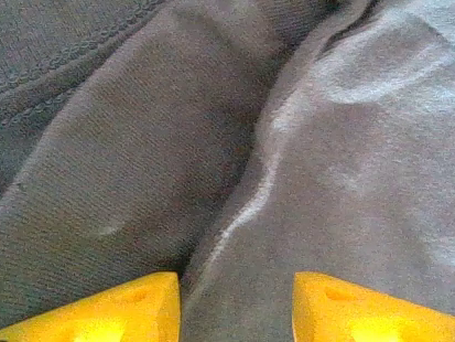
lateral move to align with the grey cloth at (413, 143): right by 0.046 m
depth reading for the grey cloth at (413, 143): 0.111 m
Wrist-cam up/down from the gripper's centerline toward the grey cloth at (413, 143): up
